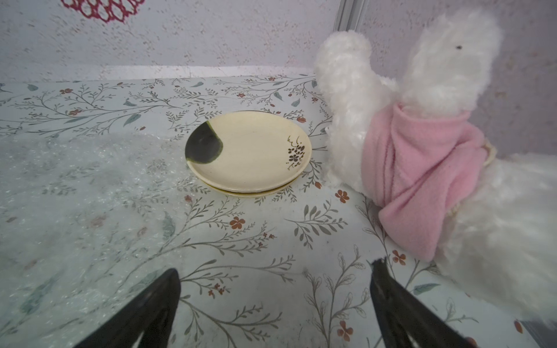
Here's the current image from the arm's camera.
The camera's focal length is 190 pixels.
Q: Advance the TCP 4.7 in along its approach direction: would it remain short of the cream dinner plate at (248, 151)?
A: yes
Q: left/right distance from the fingertips to the cream dinner plate at (248, 151)
Give it in inches.
A: 1.6 to the left
